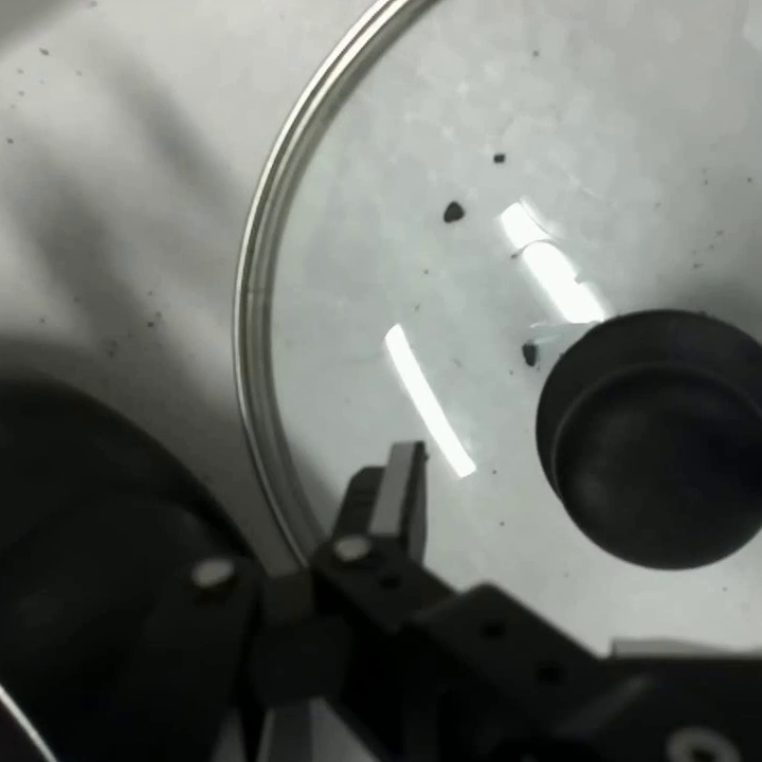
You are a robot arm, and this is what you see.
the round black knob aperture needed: 5.5 cm.
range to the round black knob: 15.4 cm.
